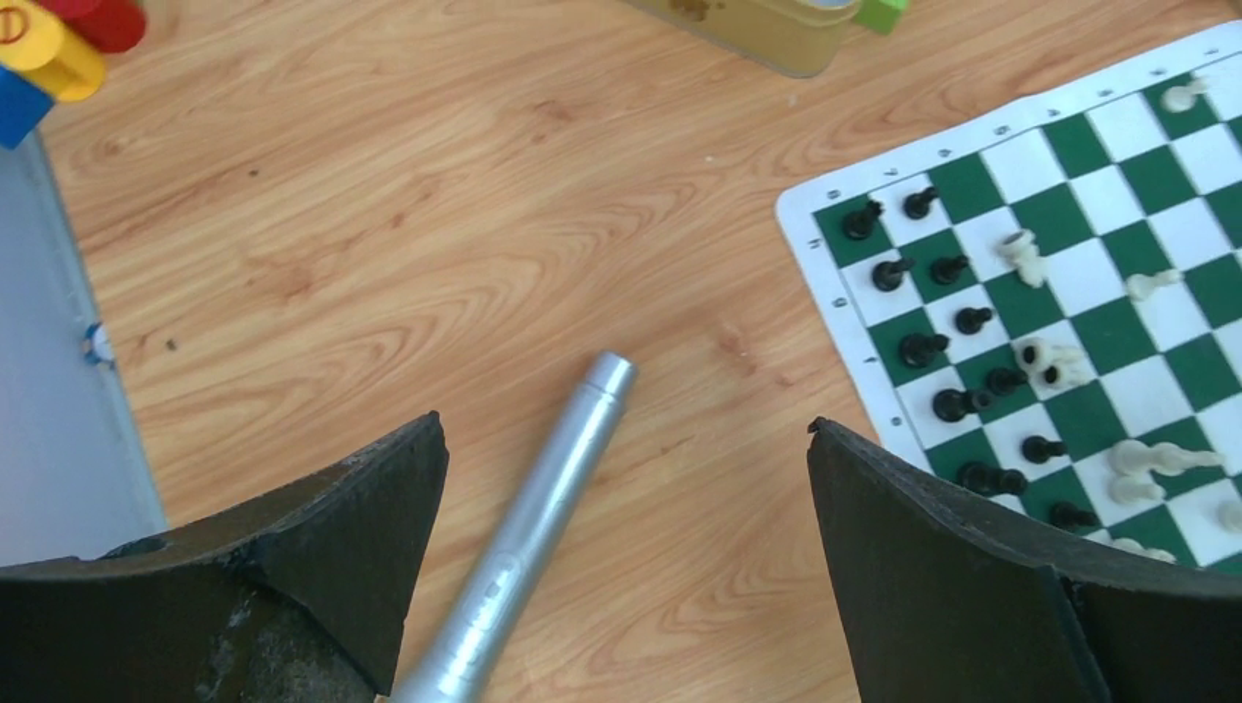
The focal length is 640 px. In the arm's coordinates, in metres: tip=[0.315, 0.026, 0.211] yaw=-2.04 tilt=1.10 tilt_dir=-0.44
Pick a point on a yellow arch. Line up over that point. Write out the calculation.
Yellow arch: pixel (49, 54)
Going straight down, the gripper lands at: (642, 466)
Offset right in the image ≈ -0.336 m
Offset up in the image ≈ 0.222 m
Image right, in the arm's axes = (cos(yaw), sin(yaw)) = (cos(-2.04), sin(-2.04)) = (-0.452, -0.892)
Image up, in the arm's axes = (-sin(yaw), cos(yaw)) = (0.892, -0.452)
Move = offset right × image right + offset up × image up = -0.336 × (-0.452, -0.892) + 0.222 × (0.892, -0.452) = (0.350, 0.199) m
Goal = tip + move = (0.315, 0.026) + (0.350, 0.199) = (0.665, 0.225) m
Length of the move = √(0.350² + 0.199²) = 0.403 m
Lined up to begin with (within 0.02 m)? 0.403 ≥ 0.02, so no
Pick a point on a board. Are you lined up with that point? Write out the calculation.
Board: pixel (1097, 169)
Going straight down, the gripper lands at: (642, 466)
Offset right in the image ≈ 0.270 m
Offset up in the image ≈ 0.179 m
Image right, in the arm's axes = (cos(yaw), sin(yaw)) = (cos(-2.04), sin(-2.04)) = (-0.452, -0.892)
Image up, in the arm's axes = (-sin(yaw), cos(yaw)) = (0.892, -0.452)
Move = offset right × image right + offset up × image up = 0.270 × (-0.452, -0.892) + 0.179 × (0.892, -0.452) = (0.038, -0.322) m
Goal = tip + move = (0.315, 0.026) + (0.038, -0.322) = (0.353, -0.296) m
Length of the move = √(0.038² + (-0.322)²) = 0.324 m
Lined up (within 0.02 m)? 0.324 ≥ 0.02, so no
